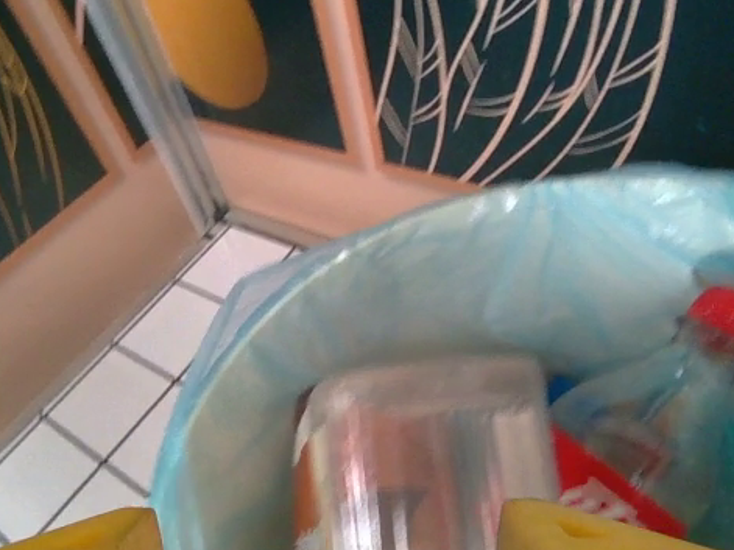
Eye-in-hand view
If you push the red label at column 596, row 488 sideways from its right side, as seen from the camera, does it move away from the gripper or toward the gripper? toward the gripper
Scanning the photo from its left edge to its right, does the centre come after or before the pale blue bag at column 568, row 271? before
